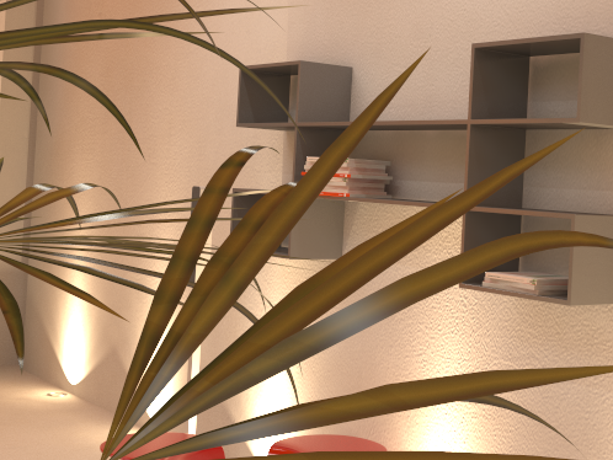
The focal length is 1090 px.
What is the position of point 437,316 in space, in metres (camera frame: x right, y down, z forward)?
(0.48, 0.32, 3.98)

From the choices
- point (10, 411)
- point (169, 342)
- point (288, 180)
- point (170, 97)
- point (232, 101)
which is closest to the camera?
point (169, 342)

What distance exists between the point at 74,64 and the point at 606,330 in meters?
4.58

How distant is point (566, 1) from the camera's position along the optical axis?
11.3 ft

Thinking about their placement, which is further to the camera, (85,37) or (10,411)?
(10,411)

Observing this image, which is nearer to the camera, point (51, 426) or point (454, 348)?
point (454, 348)

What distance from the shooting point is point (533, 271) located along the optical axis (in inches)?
140

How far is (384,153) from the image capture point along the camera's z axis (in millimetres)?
4263

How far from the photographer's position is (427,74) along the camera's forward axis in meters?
4.04

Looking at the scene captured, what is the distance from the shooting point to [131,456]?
3663 mm

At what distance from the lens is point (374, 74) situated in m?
4.33

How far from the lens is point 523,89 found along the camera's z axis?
3.58m

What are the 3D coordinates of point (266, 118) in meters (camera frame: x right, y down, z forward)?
(-0.17, -0.49, 4.80)

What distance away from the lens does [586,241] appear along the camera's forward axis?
111cm

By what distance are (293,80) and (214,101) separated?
2.37 ft

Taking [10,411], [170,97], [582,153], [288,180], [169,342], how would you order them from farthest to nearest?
1. [10,411]
2. [170,97]
3. [288,180]
4. [582,153]
5. [169,342]

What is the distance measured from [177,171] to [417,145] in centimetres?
198

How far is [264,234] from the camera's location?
1165 millimetres

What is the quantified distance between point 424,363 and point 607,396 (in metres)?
0.89

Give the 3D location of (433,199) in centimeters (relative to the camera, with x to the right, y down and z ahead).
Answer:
(47, -11, 400)

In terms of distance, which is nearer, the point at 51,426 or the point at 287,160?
the point at 287,160

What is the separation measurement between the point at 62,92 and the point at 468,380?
6386mm

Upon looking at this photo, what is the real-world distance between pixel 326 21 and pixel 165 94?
1.53 metres
